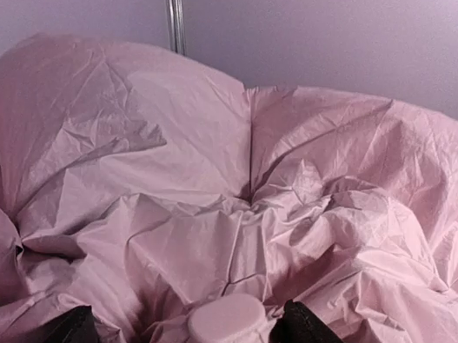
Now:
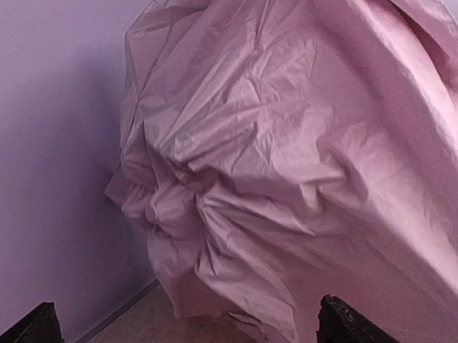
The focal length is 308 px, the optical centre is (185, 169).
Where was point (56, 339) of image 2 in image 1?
on the gripper
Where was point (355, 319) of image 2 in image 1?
on the gripper
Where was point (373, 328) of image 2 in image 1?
on the gripper
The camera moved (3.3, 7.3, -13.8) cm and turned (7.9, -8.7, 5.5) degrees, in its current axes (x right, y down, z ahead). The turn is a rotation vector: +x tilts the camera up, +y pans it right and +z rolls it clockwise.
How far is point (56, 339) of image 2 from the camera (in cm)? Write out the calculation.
Same point in image 1: it moves with the camera, so can't triangulate
Depth by eye ≈ 8.9 cm
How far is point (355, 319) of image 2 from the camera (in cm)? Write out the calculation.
Same point in image 1: it moves with the camera, so can't triangulate
Depth by eye ≈ 7.3 cm
